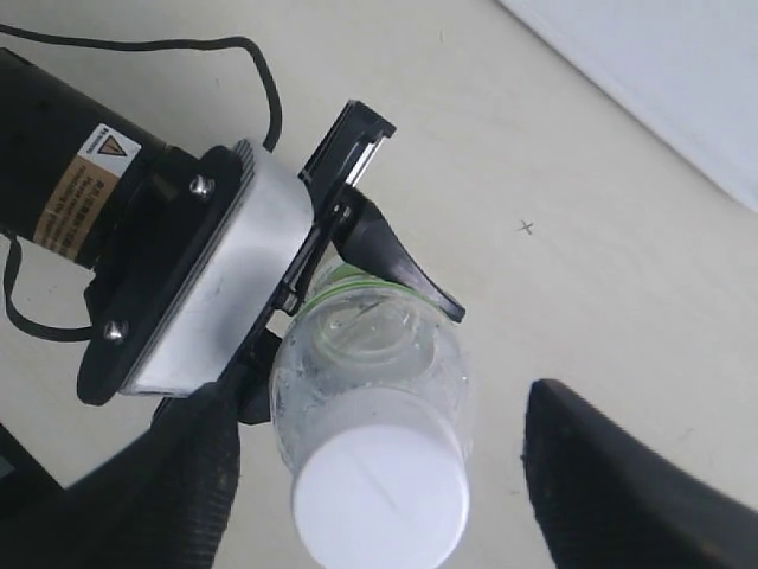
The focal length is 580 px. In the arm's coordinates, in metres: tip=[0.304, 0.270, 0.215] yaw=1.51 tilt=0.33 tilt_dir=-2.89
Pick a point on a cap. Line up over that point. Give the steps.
Cap: at (379, 491)
Spot straight below the gripper: (389, 404)
Offset right in the image ≈ -0.001 m
Offset up in the image ≈ -0.017 m
Image right, in the arm's axes = (cos(yaw), sin(yaw)) = (cos(1.51), sin(1.51)) = (0.061, 0.998)
Image up, in the arm's axes = (-sin(yaw), cos(yaw)) = (-0.998, 0.061)
Move = offset right × image right + offset up × image up = -0.001 × (0.061, 0.998) + (-0.017) × (-0.998, 0.061) = (0.017, -0.002) m
Goal = tip + move = (0.304, 0.270) + (0.017, -0.002) = (0.321, 0.268) m
Length of the move = √(0.017² + (-0.002)²) = 0.017 m
Already lined up (within 0.02 m)? 0.017 < 0.02, so yes
